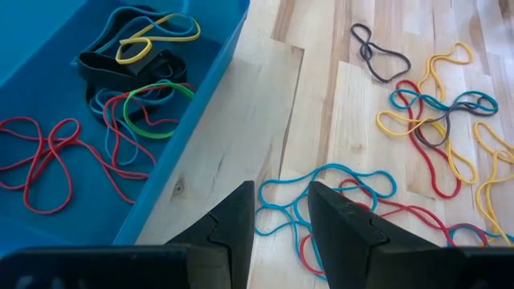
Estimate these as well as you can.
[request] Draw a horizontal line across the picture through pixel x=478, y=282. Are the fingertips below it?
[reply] no
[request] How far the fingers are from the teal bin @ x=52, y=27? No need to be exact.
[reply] 292 millimetres
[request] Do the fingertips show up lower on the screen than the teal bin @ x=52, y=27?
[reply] yes
